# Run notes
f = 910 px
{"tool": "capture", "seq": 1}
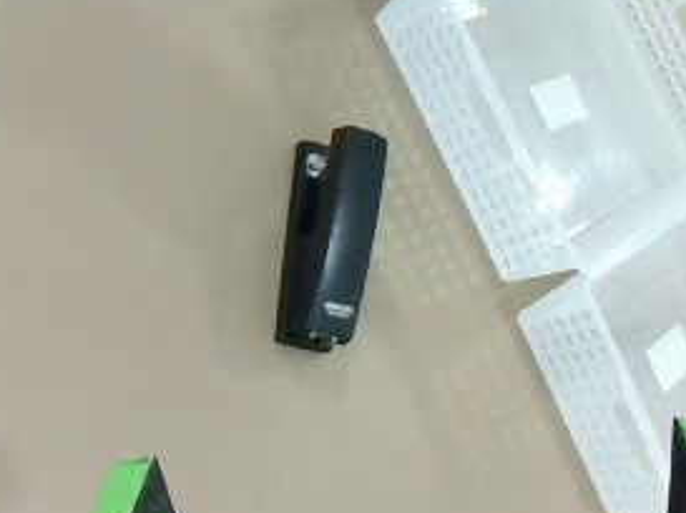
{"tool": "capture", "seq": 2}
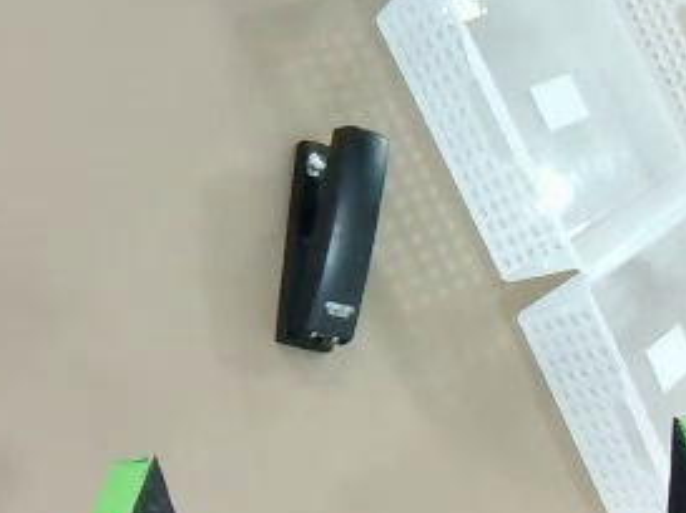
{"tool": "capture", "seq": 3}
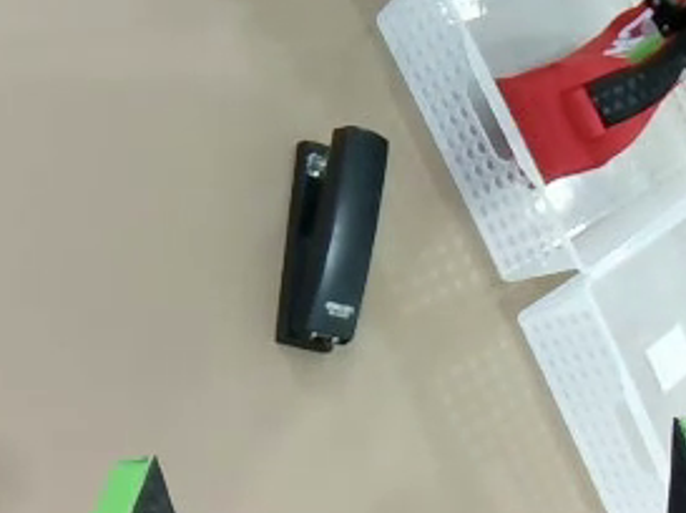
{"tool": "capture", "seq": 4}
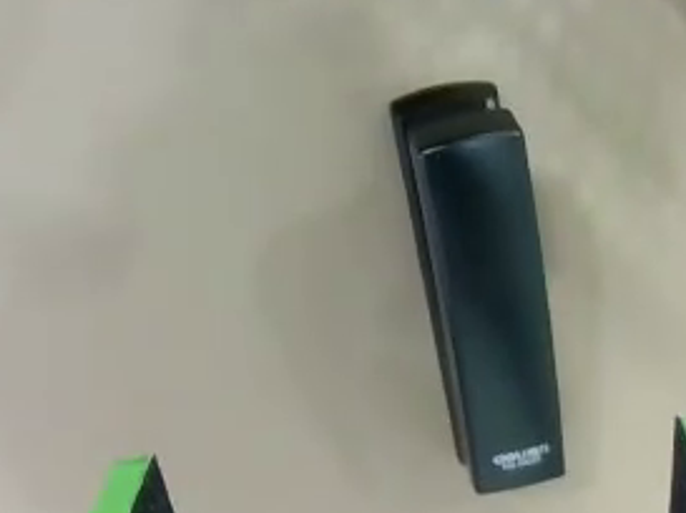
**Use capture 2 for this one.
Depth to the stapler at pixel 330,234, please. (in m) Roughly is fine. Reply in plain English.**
In camera coordinates, the stapler at pixel 330,234 has a depth of 0.46 m.

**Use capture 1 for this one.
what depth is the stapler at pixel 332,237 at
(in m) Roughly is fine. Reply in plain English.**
Along the camera's viewing axis, the stapler at pixel 332,237 is 0.46 m out.

